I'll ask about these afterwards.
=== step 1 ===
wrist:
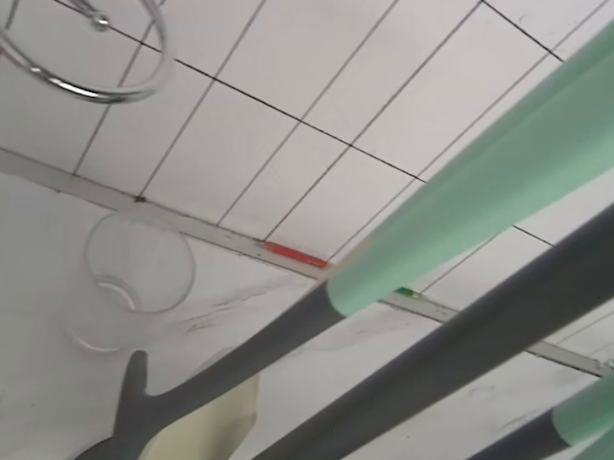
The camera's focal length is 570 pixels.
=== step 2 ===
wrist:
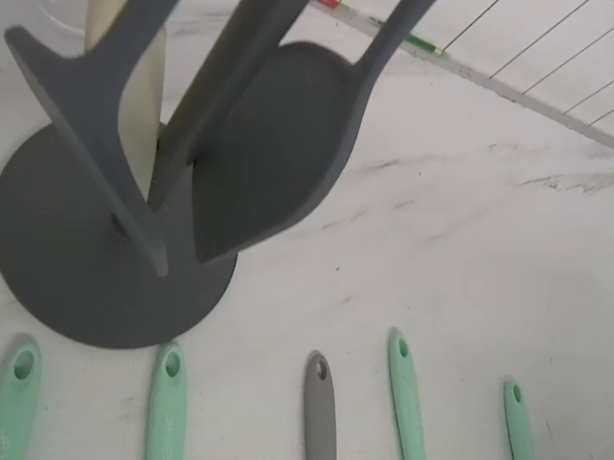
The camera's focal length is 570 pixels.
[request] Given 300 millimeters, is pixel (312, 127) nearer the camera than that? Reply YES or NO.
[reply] YES
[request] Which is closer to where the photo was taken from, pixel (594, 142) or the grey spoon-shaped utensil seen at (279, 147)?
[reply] The grey spoon-shaped utensil seen at (279, 147)
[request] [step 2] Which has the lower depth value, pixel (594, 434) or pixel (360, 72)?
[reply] Pixel (360, 72)
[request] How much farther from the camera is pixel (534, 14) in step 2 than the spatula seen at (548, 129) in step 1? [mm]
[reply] 429 millimeters
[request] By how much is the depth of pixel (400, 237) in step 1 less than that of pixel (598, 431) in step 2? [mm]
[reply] 359 millimeters
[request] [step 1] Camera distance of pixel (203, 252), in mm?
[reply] About 503 millimeters
